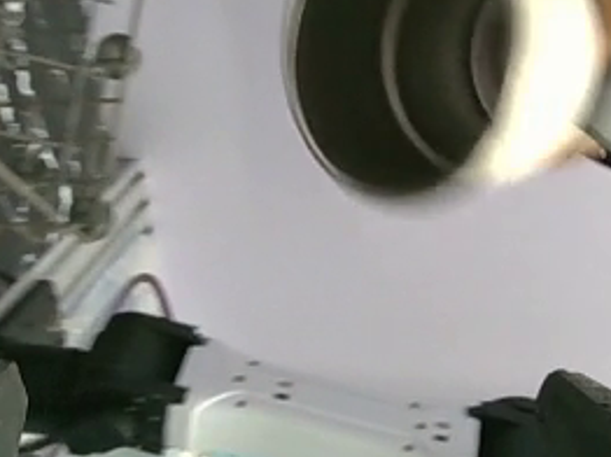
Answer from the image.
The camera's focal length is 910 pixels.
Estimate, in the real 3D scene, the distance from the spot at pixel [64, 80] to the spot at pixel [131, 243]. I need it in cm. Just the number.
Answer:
20
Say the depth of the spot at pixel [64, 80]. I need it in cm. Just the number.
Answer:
74
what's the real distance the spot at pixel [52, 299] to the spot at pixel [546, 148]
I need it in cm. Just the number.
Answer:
56
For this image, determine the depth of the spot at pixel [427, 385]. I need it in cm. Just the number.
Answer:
94
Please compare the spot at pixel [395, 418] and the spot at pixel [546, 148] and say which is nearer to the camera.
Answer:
spot at pixel [546, 148]
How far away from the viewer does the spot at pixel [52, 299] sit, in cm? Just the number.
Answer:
73
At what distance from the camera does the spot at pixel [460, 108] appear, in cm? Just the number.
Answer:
28
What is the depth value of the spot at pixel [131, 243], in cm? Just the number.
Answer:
88
